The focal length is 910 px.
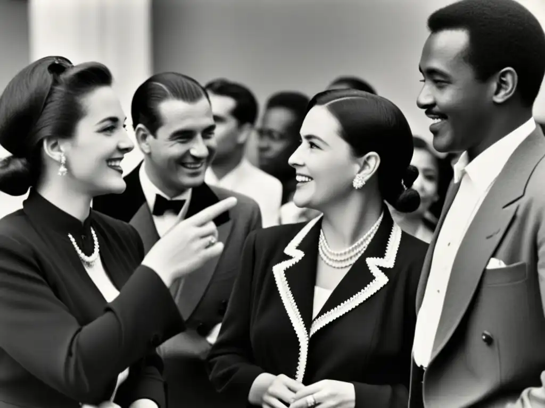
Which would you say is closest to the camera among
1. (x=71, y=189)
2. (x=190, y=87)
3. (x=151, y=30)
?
(x=71, y=189)

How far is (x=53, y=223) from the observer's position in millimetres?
2230

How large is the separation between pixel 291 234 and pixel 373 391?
0.50m

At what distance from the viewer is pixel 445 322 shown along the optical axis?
6.60 feet

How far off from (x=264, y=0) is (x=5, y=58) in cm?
173

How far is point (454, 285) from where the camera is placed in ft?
6.63

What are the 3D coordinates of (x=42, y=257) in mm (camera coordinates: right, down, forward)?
(-545, 128, 2150)

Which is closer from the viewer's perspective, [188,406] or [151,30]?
[188,406]

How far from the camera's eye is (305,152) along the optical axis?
2365 mm

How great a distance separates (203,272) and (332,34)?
3.12 metres

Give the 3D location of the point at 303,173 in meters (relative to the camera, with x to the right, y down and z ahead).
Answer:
(0.08, -0.08, 2.36)

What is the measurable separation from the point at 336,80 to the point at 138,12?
1514mm

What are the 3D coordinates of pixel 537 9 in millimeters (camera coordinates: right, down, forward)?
(1282, -945, 4398)

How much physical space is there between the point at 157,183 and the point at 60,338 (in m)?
0.96

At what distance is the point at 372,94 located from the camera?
2434mm

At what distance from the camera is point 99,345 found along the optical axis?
206 centimetres

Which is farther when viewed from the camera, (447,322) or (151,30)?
(151,30)

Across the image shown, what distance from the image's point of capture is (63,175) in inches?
88.4

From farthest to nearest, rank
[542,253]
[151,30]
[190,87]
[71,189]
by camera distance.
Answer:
[151,30], [190,87], [71,189], [542,253]

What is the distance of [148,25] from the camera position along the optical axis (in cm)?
508

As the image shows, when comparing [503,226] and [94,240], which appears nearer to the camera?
[503,226]

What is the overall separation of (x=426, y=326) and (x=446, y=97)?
540 mm

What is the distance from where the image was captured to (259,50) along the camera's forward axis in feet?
18.9
